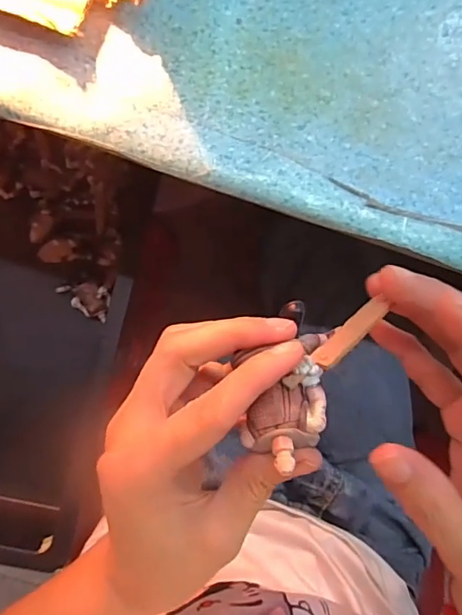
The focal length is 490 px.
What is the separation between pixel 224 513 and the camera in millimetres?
183

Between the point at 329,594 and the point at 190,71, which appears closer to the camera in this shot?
the point at 190,71

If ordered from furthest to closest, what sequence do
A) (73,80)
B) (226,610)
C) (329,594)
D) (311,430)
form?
1. (329,594)
2. (226,610)
3. (73,80)
4. (311,430)

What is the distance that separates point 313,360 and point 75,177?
43.2cm

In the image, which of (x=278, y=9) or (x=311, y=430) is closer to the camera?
(x=311, y=430)

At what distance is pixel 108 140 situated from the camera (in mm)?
250

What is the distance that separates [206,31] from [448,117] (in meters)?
0.138

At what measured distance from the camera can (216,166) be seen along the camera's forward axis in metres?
0.255

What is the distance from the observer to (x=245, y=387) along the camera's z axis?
172 millimetres

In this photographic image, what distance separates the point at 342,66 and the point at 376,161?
0.175ft

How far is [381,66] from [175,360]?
0.197 m

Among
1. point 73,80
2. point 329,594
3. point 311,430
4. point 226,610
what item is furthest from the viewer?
point 329,594

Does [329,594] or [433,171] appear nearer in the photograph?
[433,171]

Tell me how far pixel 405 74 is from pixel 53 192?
1.280 feet

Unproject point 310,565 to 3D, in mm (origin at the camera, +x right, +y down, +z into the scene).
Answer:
(63, 203, 387)

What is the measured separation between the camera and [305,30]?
26.0cm

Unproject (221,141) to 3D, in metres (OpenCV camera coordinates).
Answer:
(-0.005, -0.086, 0.255)

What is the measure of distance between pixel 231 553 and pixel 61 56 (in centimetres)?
24.2

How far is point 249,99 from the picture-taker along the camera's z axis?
0.844 ft

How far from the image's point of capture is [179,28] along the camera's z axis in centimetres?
25.1

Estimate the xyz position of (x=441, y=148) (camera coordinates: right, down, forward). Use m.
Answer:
(0.115, -0.087, 0.268)

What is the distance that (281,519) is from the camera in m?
0.398

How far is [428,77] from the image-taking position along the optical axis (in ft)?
0.877
